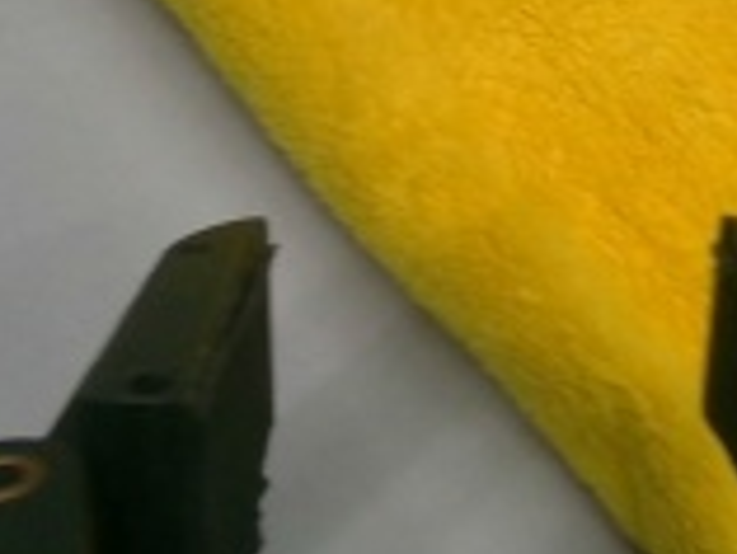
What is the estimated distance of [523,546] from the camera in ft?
0.457

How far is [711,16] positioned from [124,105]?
0.098 m

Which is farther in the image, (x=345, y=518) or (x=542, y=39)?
(x=542, y=39)

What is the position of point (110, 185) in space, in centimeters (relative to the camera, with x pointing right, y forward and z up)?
(-3.8, 15.2, 1.4)

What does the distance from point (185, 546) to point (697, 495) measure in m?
0.076

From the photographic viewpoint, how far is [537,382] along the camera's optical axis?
140 millimetres

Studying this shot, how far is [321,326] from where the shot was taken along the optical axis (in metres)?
0.148

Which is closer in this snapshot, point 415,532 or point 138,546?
point 138,546

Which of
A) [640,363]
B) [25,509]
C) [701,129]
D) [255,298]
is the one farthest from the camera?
[701,129]

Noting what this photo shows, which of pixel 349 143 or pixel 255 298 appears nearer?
pixel 255 298

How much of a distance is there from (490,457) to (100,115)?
0.078 m

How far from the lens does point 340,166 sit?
149 mm

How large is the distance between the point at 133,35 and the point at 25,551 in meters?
0.118

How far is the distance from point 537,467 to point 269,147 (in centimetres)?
6.3

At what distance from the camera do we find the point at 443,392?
0.481 ft

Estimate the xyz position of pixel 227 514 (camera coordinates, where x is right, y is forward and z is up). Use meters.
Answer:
(-0.011, 0.079, -0.018)

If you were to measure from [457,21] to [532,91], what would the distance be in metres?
0.017

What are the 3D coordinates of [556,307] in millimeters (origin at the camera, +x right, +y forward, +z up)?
(26, 140, -4)

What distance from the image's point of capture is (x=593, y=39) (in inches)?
6.46

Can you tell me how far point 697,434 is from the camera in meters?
0.127

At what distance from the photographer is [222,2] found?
157 millimetres

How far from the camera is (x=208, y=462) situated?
0.073 metres

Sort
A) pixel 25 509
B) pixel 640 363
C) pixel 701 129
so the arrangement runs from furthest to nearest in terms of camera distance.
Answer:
pixel 701 129, pixel 640 363, pixel 25 509
